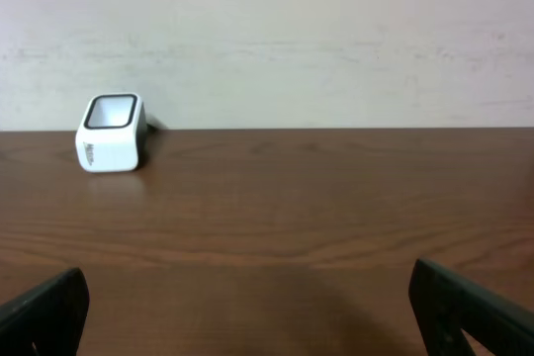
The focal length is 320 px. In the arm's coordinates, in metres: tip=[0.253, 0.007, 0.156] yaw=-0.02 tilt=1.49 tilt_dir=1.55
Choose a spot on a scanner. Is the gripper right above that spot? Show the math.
Scanner: pixel (111, 133)
Spot straight below the gripper: below the picture
Offset right in the picture ≈ -0.193 m
Offset up in the picture ≈ 0.364 m
Picture right, in the arm's axes = (cos(yaw), sin(yaw)) = (cos(-0.02), sin(-0.02)) = (1.000, -0.020)
Picture up, in the arm's axes = (-sin(yaw), cos(yaw)) = (0.020, 1.000)
Move = offset right · picture right + offset up · picture up = -0.193 · (1.000, -0.020) + 0.364 · (0.020, 1.000) = (-0.186, 0.368) m
Target = tip + move = (0.253, 0.007) + (-0.186, 0.368) = (0.067, 0.375) m
Distance to move = √((-0.186)² + 0.368²) = 0.412 m
Lined up (within 0.02 m)? 0.412 ≥ 0.02, so no
